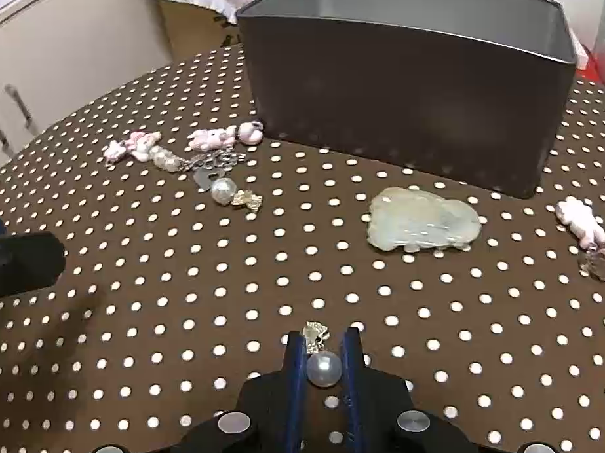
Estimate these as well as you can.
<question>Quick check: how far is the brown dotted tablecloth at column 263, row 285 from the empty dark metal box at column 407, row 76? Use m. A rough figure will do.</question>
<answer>Approximately 0.10 meters</answer>
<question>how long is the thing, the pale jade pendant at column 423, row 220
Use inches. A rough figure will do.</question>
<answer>Approximately 2 inches</answer>
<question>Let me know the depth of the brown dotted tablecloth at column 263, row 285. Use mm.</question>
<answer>Approximately 150 millimeters</answer>
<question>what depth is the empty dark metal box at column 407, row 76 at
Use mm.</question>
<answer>Approximately 148 millimeters</answer>
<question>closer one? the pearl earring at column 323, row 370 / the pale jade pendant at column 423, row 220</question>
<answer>The pearl earring</answer>
